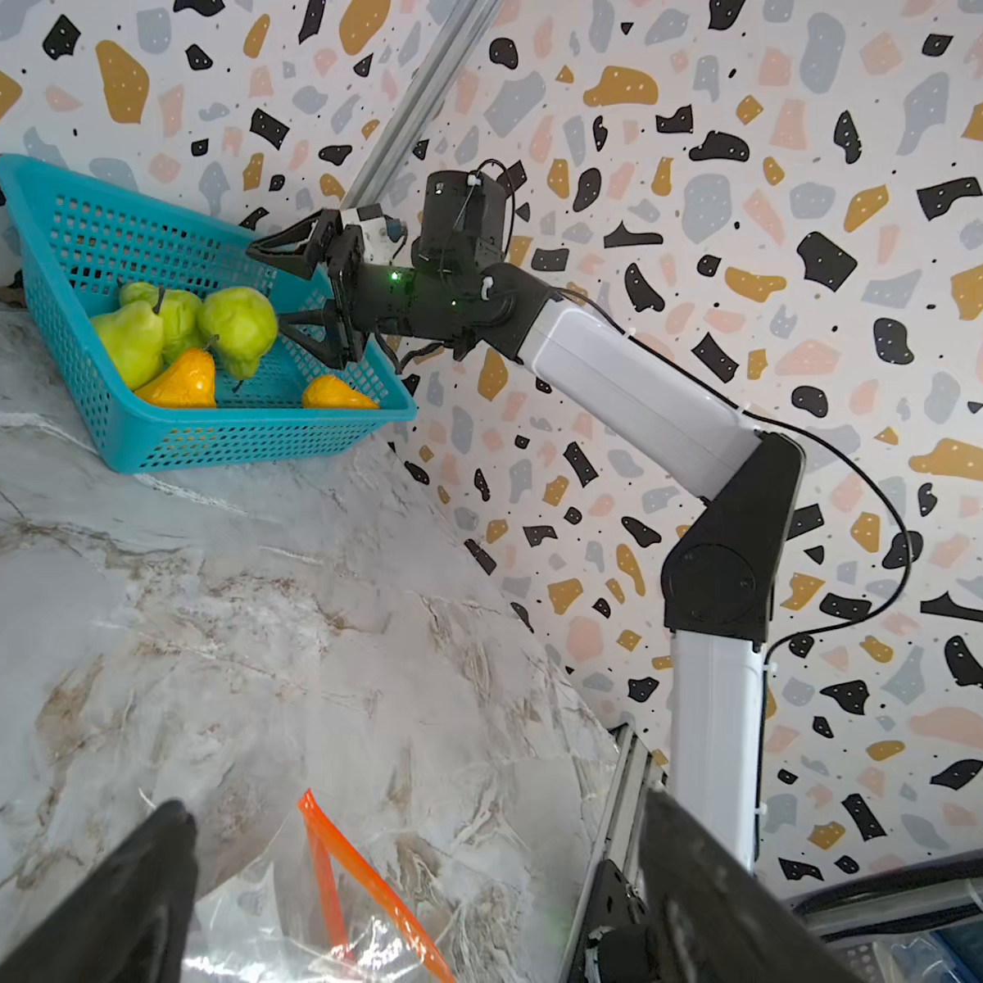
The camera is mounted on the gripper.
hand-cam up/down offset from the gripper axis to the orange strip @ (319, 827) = down: 28.2 cm
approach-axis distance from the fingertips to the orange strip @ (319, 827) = 19.7 cm
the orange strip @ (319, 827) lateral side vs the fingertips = left
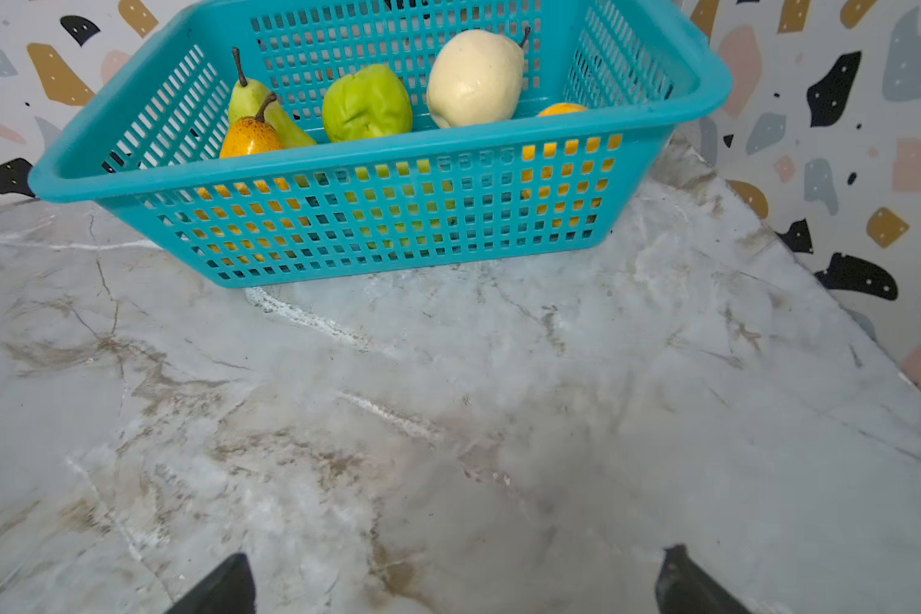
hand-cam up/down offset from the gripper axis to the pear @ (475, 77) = up: 11.5 cm
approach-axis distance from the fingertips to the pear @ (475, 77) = 29.4 cm
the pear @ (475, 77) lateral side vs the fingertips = right
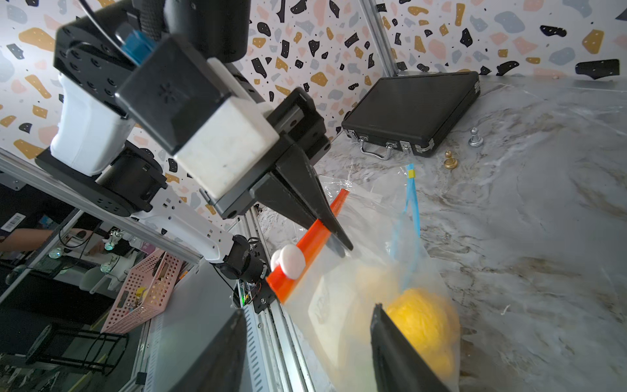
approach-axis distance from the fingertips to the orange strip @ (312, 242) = 5.6 cm
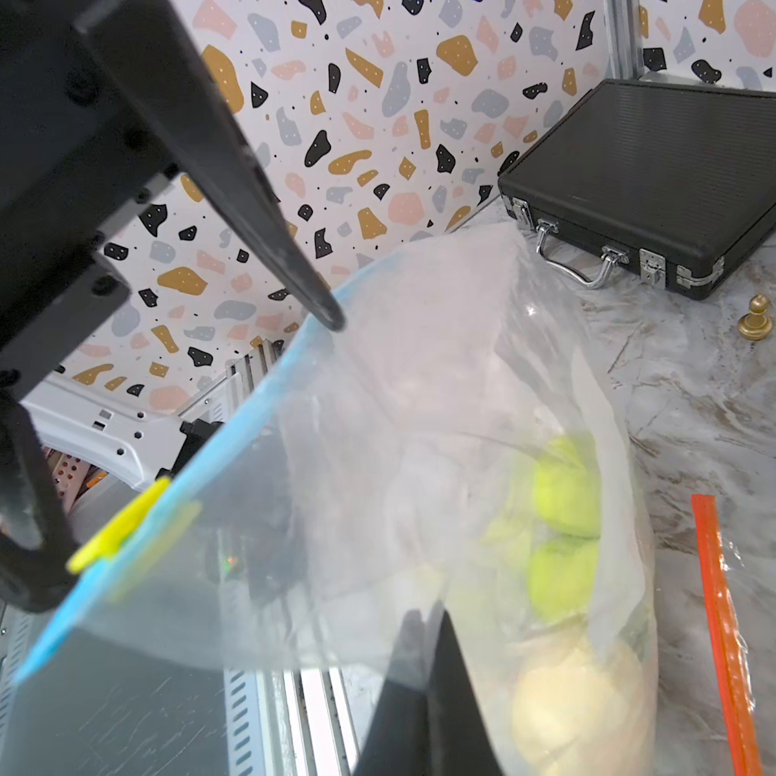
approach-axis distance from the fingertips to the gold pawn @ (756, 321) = 29.9 cm
